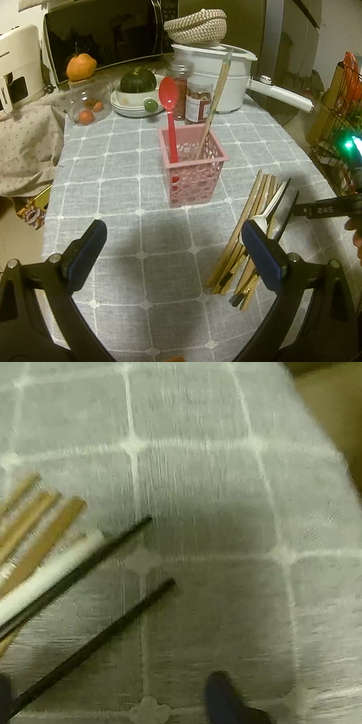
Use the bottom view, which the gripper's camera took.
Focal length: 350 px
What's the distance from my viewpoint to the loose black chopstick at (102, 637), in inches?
5.7 in

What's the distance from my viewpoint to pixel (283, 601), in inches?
6.2 in

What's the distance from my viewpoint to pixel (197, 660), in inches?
5.7 in

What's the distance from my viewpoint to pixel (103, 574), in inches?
6.2 in

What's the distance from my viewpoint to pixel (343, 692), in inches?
5.6 in

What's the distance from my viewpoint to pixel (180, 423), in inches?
7.7 in

